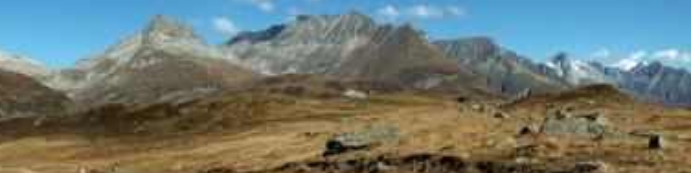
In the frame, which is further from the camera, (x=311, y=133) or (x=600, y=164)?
(x=311, y=133)

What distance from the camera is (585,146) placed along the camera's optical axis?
32.4 metres

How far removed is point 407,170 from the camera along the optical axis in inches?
1425

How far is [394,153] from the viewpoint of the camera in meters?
40.6

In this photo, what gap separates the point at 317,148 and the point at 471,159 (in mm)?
26639

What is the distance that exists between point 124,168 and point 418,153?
55792 millimetres

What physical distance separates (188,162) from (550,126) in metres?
47.8

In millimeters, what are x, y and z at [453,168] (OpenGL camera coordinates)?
(6426, -4853, -33070)

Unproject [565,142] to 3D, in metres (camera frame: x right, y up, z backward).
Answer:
(13.98, -3.60, -34.50)

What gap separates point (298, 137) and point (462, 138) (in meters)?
40.2

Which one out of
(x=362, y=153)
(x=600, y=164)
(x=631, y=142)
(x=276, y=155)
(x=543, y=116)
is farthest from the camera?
(x=543, y=116)

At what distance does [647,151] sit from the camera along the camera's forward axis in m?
28.8

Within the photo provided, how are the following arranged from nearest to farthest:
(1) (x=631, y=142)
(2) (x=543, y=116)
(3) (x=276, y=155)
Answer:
(1) (x=631, y=142)
(3) (x=276, y=155)
(2) (x=543, y=116)

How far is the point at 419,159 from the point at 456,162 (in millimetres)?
4148

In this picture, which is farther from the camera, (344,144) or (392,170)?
(344,144)

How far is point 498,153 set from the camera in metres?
33.7

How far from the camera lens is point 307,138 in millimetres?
72246

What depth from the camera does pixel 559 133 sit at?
39.5m

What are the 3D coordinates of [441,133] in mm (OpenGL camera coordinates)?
(8706, -4197, -49908)

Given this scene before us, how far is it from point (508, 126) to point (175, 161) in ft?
148

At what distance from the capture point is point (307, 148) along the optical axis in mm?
59674

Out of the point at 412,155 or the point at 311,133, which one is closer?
the point at 412,155

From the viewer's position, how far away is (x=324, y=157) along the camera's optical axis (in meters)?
47.6
